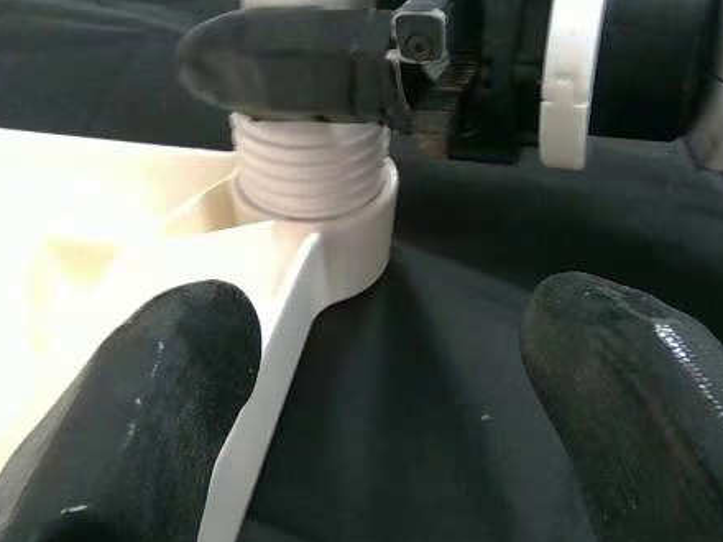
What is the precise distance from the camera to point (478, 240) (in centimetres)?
25.6

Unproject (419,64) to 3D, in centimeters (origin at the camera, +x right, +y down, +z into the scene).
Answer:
(1.3, -4.6, 14.7)

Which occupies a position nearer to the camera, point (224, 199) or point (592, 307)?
point (592, 307)

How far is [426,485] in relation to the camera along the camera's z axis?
17.9cm

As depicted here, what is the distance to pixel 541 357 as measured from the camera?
94 mm

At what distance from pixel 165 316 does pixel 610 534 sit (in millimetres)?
59

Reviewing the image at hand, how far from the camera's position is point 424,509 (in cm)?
17.4

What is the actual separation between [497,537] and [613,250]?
0.13 m

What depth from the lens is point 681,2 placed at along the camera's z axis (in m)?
0.14

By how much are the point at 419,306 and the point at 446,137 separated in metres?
0.08

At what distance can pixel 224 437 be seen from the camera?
89 mm

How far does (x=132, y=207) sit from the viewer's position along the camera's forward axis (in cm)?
23.2

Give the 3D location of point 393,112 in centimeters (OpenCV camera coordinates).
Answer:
(0.7, -3.8, 15.8)

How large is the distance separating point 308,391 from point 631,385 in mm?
138

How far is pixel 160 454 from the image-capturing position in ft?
0.21

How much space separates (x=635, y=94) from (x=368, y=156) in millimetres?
77

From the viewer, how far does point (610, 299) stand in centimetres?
8.1

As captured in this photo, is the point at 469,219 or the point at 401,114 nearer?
the point at 401,114

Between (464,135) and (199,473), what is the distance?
0.395ft

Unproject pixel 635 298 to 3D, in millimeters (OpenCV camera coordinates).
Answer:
(33, 3, 80)

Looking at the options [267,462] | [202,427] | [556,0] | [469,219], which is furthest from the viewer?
[469,219]

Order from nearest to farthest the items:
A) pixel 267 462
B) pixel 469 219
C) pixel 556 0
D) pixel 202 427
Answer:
pixel 202 427, pixel 556 0, pixel 267 462, pixel 469 219
